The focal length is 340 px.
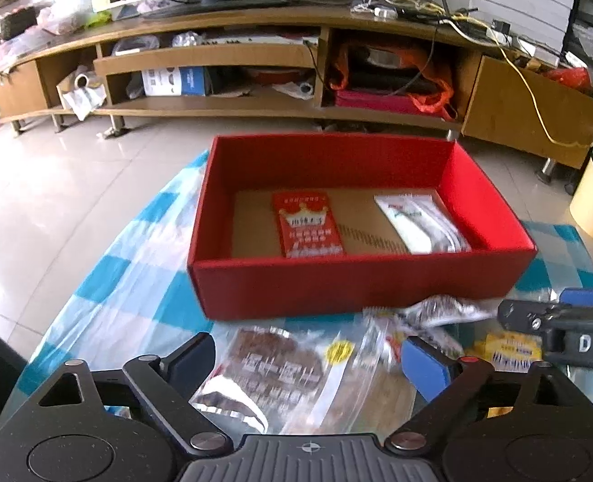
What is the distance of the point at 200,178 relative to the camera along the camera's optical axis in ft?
1.36

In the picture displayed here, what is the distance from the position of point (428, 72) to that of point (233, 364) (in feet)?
2.97

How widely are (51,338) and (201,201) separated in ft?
0.64

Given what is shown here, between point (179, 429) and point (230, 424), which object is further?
point (230, 424)

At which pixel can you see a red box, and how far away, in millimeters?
(356, 282), 243 millimeters

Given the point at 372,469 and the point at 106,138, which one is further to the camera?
the point at 106,138

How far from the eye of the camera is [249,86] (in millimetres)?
994

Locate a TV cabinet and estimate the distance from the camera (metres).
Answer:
(265,73), 1.000 metres

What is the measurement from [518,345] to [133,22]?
4.162 ft

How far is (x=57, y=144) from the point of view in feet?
3.56

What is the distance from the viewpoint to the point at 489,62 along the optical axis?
0.66 meters

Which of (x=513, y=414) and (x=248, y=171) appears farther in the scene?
(x=248, y=171)

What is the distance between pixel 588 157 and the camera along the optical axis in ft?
2.40

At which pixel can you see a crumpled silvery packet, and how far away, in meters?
(438, 309), 0.235 meters

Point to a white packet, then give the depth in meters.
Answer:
(420, 223), 0.320 meters

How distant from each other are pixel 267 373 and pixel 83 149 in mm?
1181

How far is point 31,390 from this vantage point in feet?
0.68

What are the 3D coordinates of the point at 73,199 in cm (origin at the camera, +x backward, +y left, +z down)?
(-83.2, 64.6, -13.0)

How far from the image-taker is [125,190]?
0.85 metres

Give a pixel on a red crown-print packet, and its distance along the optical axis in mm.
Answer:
[307,229], 327 mm

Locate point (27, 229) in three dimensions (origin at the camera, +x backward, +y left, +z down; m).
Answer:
(-0.753, 0.771, -0.047)

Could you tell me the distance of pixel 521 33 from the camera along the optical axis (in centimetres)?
83.3
